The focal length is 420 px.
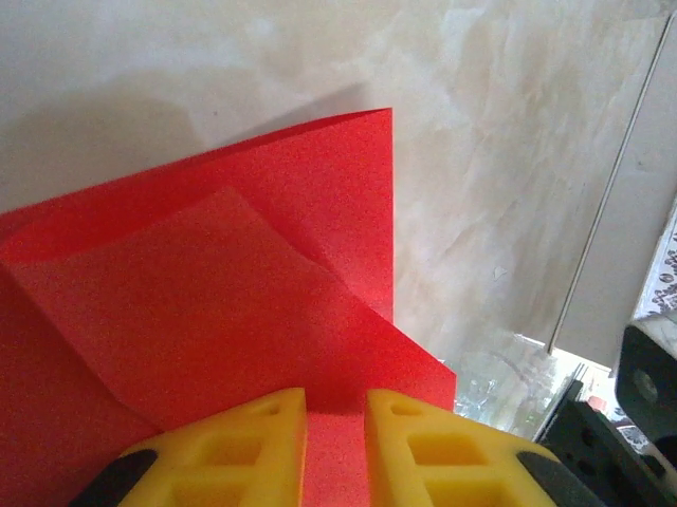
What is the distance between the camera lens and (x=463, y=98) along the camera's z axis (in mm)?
115

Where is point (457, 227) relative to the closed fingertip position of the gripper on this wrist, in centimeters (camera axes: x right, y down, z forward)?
(4.0, -4.4, 4.1)

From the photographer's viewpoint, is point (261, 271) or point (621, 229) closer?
point (261, 271)

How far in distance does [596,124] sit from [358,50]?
209 mm

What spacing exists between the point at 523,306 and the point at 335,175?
0.580ft

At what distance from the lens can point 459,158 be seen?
0.12 metres

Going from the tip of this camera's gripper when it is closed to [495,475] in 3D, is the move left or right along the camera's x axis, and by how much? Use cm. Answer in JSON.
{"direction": "right", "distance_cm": 2.3}

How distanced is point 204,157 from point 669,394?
0.15m

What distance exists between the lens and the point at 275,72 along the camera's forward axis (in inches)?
2.68

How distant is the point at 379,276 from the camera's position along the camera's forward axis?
102 mm

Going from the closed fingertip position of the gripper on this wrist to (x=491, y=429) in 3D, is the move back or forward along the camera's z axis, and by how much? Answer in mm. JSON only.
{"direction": "back", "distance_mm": 22}

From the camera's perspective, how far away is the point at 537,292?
0.769ft

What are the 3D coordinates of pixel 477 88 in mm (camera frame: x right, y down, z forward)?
(42, -49, 119)

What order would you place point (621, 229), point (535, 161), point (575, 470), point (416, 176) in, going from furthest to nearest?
point (621, 229) → point (535, 161) → point (575, 470) → point (416, 176)

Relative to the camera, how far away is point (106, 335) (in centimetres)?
5.7

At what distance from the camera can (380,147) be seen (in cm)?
8.8

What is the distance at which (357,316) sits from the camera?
0.09 meters

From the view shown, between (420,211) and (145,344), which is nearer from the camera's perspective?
(145,344)

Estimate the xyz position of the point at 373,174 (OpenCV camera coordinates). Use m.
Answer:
(0.009, -0.018, 0.089)

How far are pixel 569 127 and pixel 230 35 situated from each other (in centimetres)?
18.7

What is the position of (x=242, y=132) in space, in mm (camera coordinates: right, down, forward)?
(-14, -20, 67)

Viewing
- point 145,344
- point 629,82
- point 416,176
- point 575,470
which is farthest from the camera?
point 629,82

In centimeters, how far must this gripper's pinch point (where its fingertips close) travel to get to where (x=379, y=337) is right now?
2.0

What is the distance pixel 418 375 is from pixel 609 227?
0.842 feet

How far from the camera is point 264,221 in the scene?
2.82 inches

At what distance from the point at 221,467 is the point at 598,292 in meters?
0.31

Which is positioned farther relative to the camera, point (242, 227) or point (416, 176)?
point (416, 176)
